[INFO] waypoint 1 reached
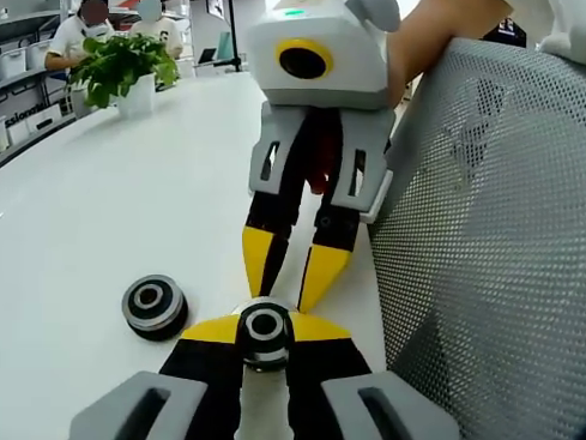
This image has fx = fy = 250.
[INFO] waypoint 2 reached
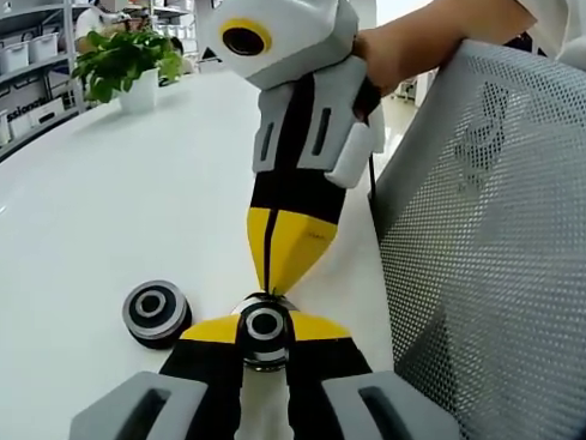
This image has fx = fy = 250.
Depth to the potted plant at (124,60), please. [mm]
About 497 mm from the camera.
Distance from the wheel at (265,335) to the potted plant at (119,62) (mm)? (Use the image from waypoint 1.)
About 792 mm.
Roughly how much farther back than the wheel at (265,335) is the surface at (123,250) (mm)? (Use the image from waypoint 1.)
Looks like 64 mm.
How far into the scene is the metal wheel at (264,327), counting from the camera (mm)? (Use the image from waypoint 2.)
About 129 mm from the camera.
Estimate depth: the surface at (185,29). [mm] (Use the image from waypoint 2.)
3206 mm or so.
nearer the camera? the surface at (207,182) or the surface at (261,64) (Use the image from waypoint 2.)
The surface at (261,64), I think.
